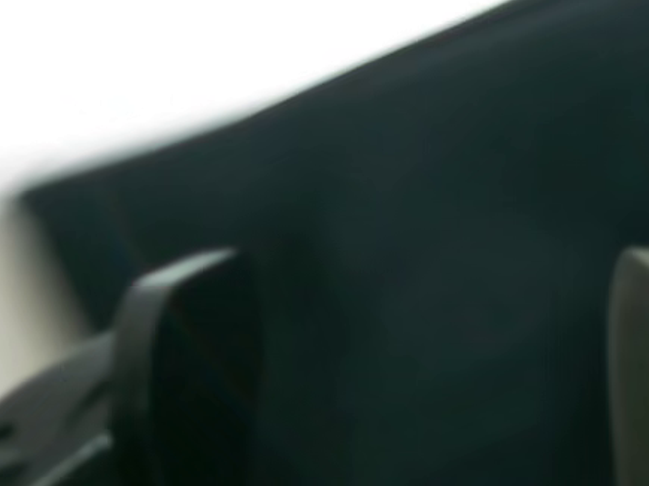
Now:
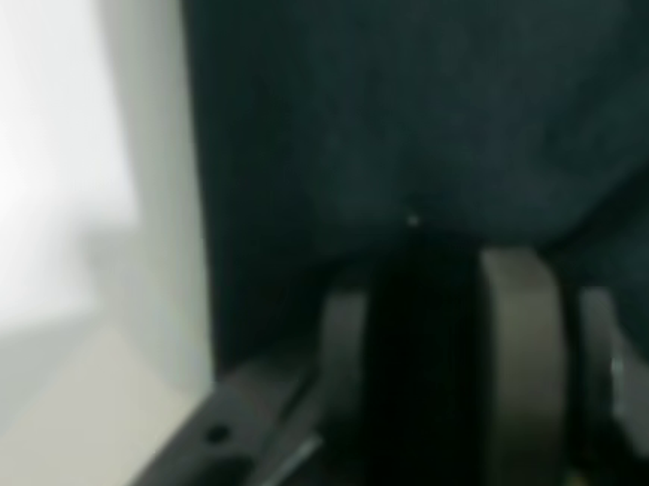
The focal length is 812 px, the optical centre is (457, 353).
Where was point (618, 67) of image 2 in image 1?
[301, 270]
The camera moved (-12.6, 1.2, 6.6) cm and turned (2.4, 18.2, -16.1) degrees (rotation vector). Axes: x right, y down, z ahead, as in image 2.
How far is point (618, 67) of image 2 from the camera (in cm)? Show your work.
Same point in image 1: (301, 270)
Lens distortion: small
With the camera's turn undone = (301, 270) rotated by (-2.4, -18.2, 16.1) degrees = (40, 213)
Parallax in x = 40 - 618 = -578 px
Pixels from centre = 40 - 457 = -417 px
Depth = (focal length · move right - pixels from centre · move ahead) / parallax = (812 · (-12.6) - (-417) · 6.6) / (-578) = (-10231.2 - (-2752.2)) / (-578) = -7479 / (-578) = 12.9 cm
